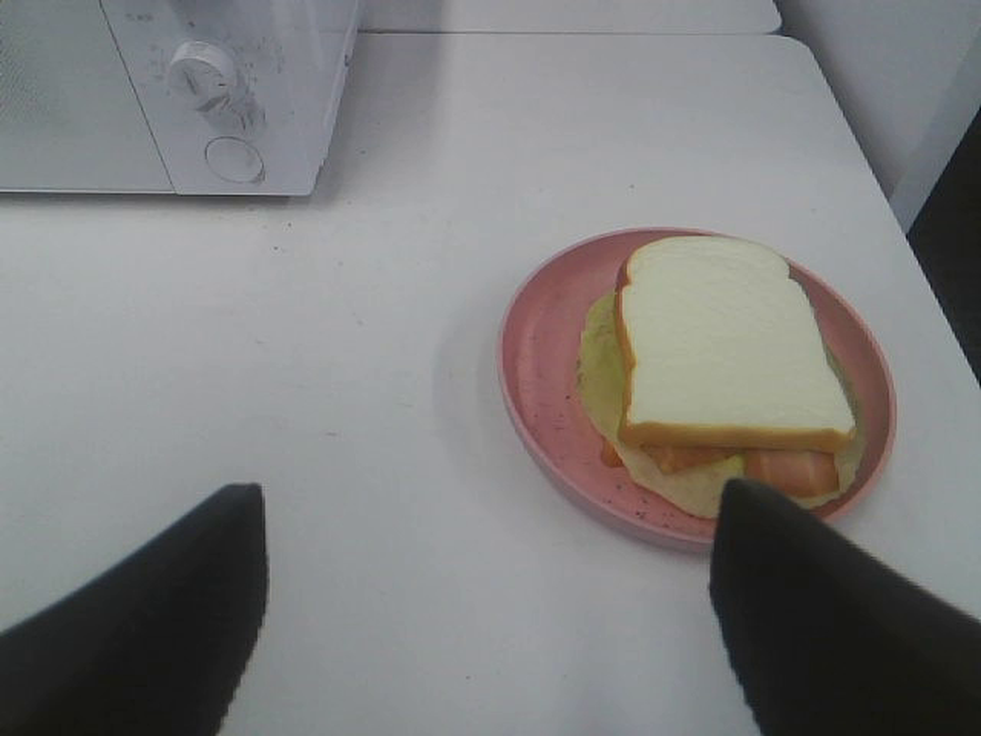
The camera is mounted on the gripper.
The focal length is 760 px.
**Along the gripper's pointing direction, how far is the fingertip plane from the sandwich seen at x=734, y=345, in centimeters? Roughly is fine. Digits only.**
25

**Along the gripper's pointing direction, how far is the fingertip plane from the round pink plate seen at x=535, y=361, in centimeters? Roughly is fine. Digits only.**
30

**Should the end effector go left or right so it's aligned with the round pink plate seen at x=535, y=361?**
right

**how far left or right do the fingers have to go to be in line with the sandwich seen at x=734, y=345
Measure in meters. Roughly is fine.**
right by 0.13

